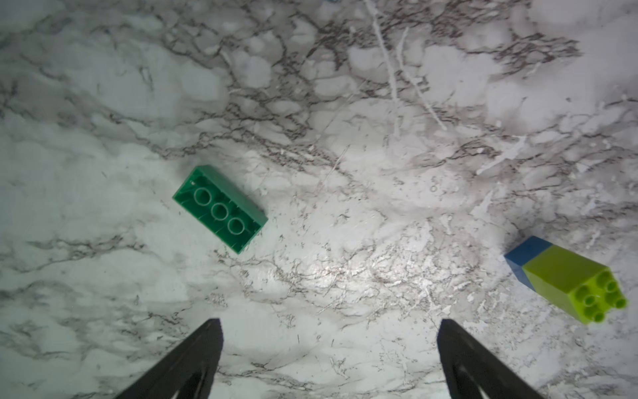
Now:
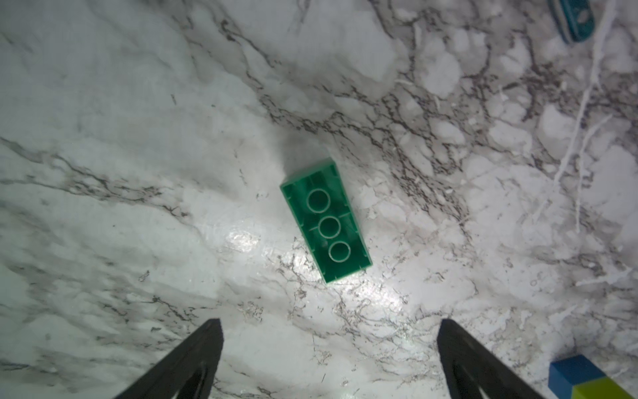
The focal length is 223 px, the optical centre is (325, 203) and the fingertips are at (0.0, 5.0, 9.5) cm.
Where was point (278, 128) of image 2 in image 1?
[170, 162]
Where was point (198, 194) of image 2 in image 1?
[144, 228]
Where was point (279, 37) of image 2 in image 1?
[144, 106]
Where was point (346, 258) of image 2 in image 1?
[243, 229]
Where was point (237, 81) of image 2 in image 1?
[133, 145]
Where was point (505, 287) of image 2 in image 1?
[409, 203]
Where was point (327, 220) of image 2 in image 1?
[216, 207]
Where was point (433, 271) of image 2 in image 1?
[336, 214]
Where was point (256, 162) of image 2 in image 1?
[168, 191]
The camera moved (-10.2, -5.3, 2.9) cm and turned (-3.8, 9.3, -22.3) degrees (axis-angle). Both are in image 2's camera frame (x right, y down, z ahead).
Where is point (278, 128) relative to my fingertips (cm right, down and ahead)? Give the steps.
In image 1: (170, 162)
Lens distortion: small
Without the rotation = (170, 162) rotated by (3.8, -9.3, 22.3) degrees = (141, 67)
Parallax in x = 141 − 278 = -137 px
Pixels from centre = 141 − 325 = -184 px
Depth = (focal length × move right − pixels from centre × move ahead) / parallax = (223 × (-10.2) − (-184) × 2.9) / (-137) = (-2274.6 − (-533.6)) / (-137) = -1741 / (-137) = 12.7 cm
Right of the camera ≈ -2.7 cm
Down from the camera ≈ -4.0 cm
Offset = (right, down, depth) − fingertips = (-2.7, -4.0, 12.7) − (0.0, 5.0, 9.5) = (-2.7, -9.0, 3.2) cm
Between the fingers? no
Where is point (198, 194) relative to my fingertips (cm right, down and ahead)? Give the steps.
In image 1: (144, 228)
Lens distortion: small
Without the rotation = (144, 228) rotated by (3.8, -9.3, 22.3) degrees = (82, 126)
Parallax in x = 82 − 198 = -116 px
Pixels from centre = 82 − 325 = -243 px
Depth = (focal length × move right − pixels from centre × move ahead) / parallax = (223 × (-10.2) − (-243) × 2.9) / (-116) = (-2274.6 − (-704.7)) / (-116) = -1569.9 / (-116) = 13.5 cm
Right of the camera = (x − centre x) × depth / focal length = (198 − 325) × 13.5 / 223 = -7.7 cm
Down from the camera = (y − centre y) × depth / focal length = (194 − 203) × 13.5 / 223 = -0.5 cm
Offset = (right, down, depth) − fingertips = (-7.7, -0.5, 13.5) − (0.0, 5.0, 9.5) = (-7.7, -5.5, 4.0) cm
Between the fingers? no
